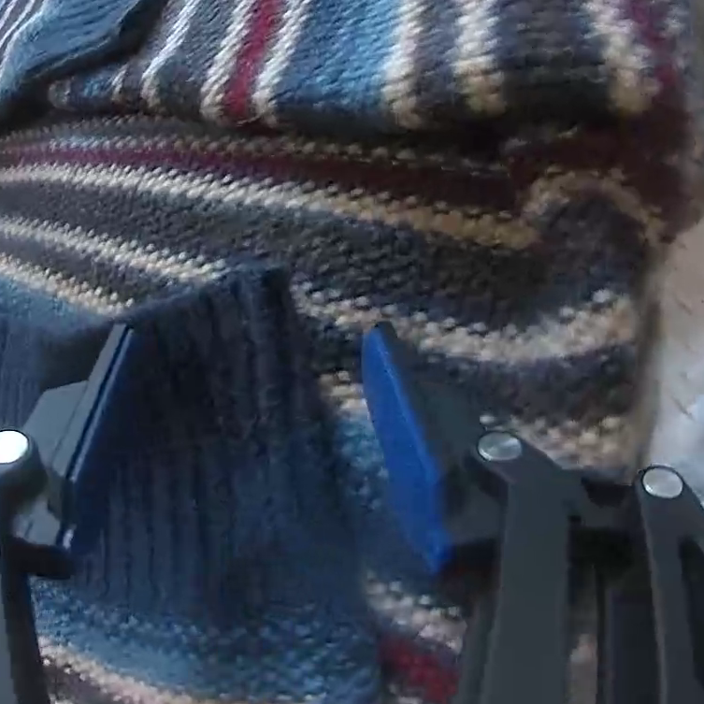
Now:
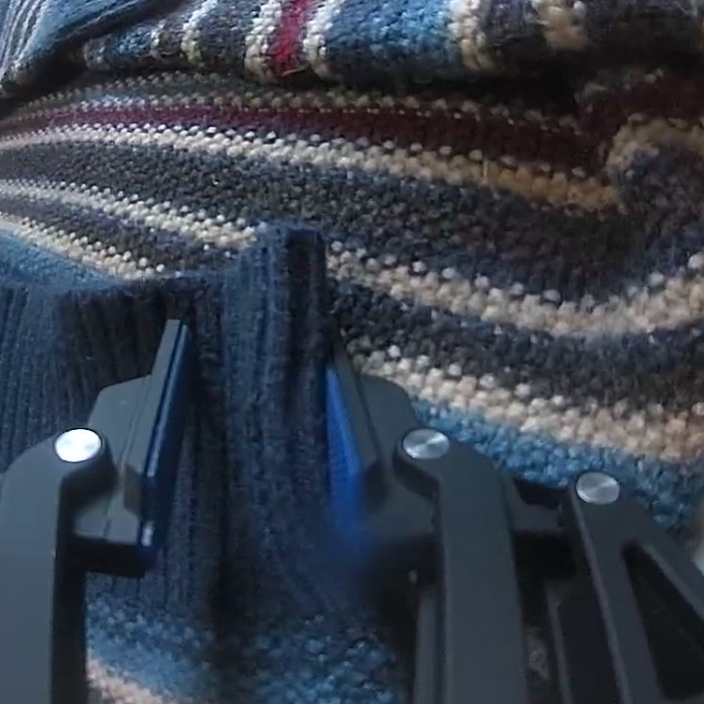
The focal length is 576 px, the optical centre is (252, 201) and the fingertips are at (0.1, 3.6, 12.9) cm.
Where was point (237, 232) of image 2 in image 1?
[197, 268]
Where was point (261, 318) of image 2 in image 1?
[247, 349]
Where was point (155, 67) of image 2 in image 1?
[119, 110]
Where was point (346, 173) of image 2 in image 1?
[294, 214]
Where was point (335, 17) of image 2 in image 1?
[283, 70]
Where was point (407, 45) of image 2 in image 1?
[347, 103]
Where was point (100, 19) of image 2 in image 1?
[64, 62]
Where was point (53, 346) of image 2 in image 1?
[34, 375]
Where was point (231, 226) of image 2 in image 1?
[191, 263]
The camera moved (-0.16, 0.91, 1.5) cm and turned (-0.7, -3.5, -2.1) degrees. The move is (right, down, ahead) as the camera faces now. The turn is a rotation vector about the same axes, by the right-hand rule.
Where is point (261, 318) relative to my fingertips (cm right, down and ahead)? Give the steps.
In image 1: (247, 349)
Lens distortion: too large to triangulate
Depth by eye: about 12.4 cm
Right of the camera = (x - centre x) * depth / focal length = (261 - 252) * 12.4 / 576 = 0.2 cm
Down from the camera = (y - centre y) * depth / focal length = (318 - 201) * 12.4 / 576 = 2.5 cm
Offset = (right, down, depth) - fingertips = (0.2, 2.5, 12.4) - (0.1, 3.6, 12.9) = (0.1, -1.1, -0.5) cm
Would the fingertips close on that exact spot? maybe
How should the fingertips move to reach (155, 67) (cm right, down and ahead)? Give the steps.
In image 1: (119, 110)
Lens distortion: small
Corrected for the turn = (119, 110) rotated by (0.7, 3.5, 2.1) degrees = (159, 100)
Shift in y = 100 - 67 = 33 px
Pixels from centre = 100 - 201 = -101 px
Depth = (focal length * move down - pixels from centre * move ahead) / shift = (576 * 0.91 - (-101) * 1.5) / 33 = (524.16 - (-151.5)) / 33 = 675.66 / 33 = 20.5 cm
Right of the camera = (x - centre x) * depth / focal length = (155 - 252) * 20.5 / 576 = -3.5 cm
Down from the camera = (y - centre y) * depth / focal length = (67 - 201) * 20.5 / 576 = -4.8 cm
Offset = (right, down, depth) - fingertips = (-3.5, -4.8, 20.5) - (0.1, 3.6, 12.9) = (-3.6, -8.4, 7.6) cm
Would the fingertips close on that exact spot? no
